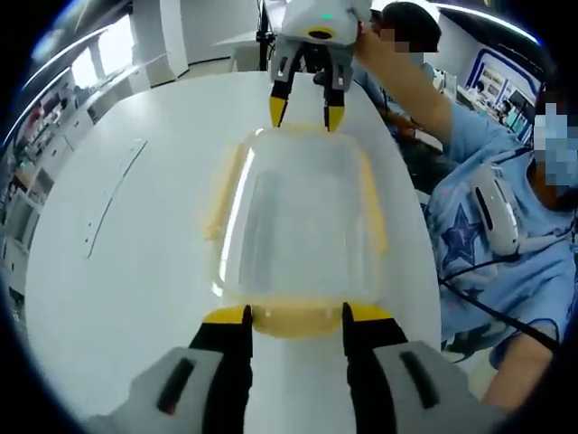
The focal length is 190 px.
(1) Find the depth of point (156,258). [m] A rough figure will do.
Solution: About 0.20 m from the camera.
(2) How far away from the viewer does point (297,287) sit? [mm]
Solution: Close to 199 mm.
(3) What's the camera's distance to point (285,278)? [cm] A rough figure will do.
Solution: I'd estimate 20 cm.
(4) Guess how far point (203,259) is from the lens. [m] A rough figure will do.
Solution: It's roughly 0.21 m from the lens.
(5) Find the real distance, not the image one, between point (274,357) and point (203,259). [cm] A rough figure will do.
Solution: ~14 cm
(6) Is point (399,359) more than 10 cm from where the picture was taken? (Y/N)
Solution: N
